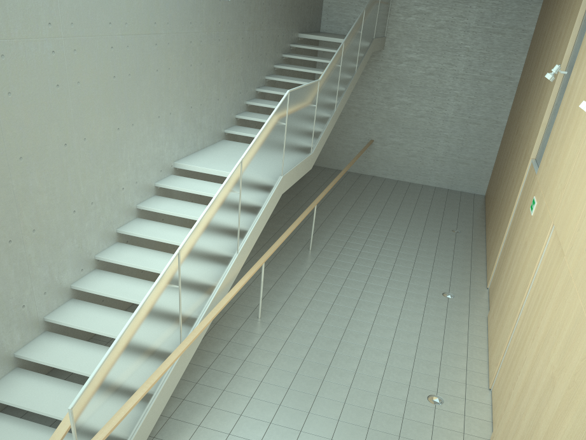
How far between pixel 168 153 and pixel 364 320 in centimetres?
347

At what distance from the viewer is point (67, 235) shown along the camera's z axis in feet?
19.0

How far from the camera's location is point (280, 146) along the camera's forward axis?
7.27 m

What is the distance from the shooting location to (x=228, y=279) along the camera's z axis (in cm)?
608

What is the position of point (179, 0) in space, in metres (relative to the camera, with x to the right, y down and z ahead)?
(-1.38, -2.56, 7.59)

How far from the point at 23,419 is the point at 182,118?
4675 mm

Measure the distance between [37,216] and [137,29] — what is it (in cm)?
252

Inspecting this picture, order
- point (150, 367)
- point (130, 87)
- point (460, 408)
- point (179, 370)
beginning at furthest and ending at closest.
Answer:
1. point (130, 87)
2. point (460, 408)
3. point (179, 370)
4. point (150, 367)

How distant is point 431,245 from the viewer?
34.6ft

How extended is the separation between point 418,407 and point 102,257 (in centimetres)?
395

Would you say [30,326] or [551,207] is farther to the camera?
[551,207]

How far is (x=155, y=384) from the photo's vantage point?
4663mm

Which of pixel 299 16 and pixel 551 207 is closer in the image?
pixel 551 207

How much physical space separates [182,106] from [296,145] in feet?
5.28

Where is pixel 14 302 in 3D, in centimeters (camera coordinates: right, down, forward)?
(-263, 76, 508)

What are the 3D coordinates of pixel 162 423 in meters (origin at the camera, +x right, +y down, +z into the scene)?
(-1.29, 1.95, 5.01)

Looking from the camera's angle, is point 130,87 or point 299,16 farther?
point 299,16

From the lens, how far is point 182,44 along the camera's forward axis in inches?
307

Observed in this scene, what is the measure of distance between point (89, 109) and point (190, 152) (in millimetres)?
2496

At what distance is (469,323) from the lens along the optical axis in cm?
768

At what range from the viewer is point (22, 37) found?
5034mm

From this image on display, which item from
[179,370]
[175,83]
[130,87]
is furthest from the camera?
[175,83]

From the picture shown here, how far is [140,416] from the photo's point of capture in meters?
4.46
